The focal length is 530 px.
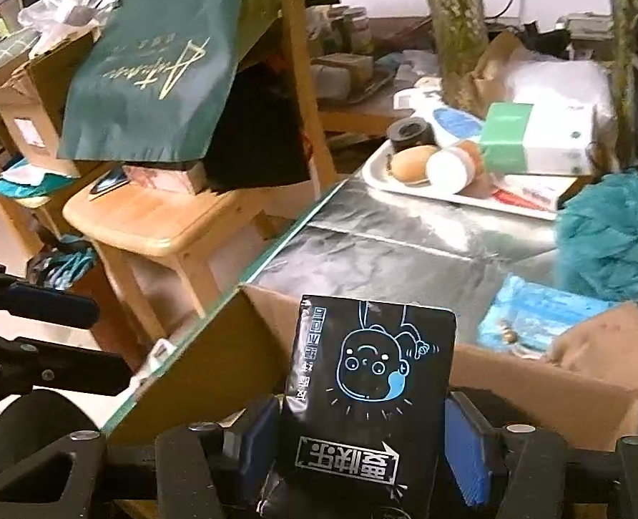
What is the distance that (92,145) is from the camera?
929 mm

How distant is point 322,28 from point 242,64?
0.474 meters

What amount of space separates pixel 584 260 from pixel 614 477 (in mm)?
408

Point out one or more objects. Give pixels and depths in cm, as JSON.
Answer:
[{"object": "black packet", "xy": [370, 396], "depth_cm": 12.6}]

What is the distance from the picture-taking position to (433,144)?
69.6 cm

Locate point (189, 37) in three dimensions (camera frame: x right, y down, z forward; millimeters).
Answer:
(-223, -373, 836)

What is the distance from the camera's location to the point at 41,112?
98.9cm

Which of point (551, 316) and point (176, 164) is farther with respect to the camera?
point (176, 164)

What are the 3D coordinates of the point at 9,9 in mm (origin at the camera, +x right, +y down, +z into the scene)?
(-1222, -971, 1674)

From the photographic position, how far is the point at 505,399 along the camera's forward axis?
0.267 m

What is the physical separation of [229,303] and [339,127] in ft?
2.726

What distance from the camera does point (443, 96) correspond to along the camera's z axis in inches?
29.20

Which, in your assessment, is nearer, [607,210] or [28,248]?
[607,210]

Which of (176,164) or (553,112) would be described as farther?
(176,164)

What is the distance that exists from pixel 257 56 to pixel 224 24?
0.357 ft

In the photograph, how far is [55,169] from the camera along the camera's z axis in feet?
3.661

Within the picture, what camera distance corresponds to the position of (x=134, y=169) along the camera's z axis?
0.938 m

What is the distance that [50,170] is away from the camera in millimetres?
1153
